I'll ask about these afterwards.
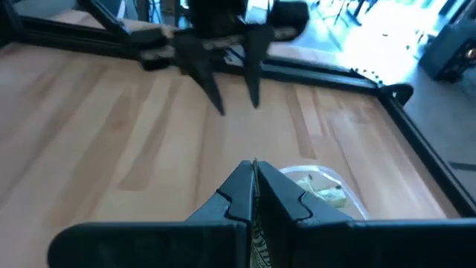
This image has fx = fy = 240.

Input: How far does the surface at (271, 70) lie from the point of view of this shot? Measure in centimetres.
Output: 49.0
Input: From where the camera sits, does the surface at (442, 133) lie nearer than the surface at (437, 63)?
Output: yes
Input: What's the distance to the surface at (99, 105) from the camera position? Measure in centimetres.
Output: 36.2
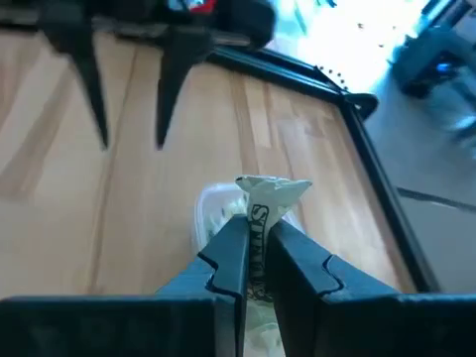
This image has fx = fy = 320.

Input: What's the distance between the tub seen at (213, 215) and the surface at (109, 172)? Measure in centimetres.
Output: 11.1
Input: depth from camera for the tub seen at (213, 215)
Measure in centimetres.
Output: 27.0
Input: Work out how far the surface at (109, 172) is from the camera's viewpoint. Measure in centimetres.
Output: 30.2
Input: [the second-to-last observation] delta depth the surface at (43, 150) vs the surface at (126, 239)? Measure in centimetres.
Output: 25.5
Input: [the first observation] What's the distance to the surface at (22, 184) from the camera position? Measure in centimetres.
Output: 25.4
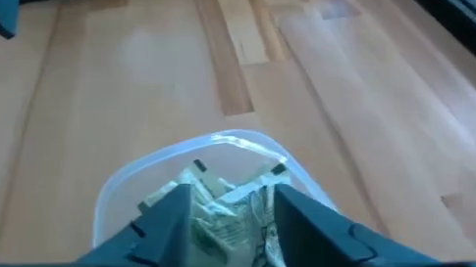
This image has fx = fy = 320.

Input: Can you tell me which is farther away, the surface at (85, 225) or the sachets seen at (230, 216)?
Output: surface at (85, 225)
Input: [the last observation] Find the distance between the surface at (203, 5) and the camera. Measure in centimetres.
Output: 32.5
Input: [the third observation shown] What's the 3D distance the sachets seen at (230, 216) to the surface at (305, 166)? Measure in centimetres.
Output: 9.0
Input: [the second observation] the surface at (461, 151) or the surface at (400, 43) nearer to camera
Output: surface at (461, 151)
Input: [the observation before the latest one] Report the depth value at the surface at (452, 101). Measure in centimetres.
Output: 309.7
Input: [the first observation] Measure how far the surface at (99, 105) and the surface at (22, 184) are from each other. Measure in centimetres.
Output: 14.6
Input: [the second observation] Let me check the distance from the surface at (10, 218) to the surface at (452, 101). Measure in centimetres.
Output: 370.0
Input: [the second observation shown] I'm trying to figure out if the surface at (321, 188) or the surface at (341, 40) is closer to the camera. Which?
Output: surface at (321, 188)
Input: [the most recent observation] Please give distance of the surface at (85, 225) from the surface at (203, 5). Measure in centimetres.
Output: 24.3
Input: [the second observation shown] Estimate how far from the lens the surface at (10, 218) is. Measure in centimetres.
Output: 24.2
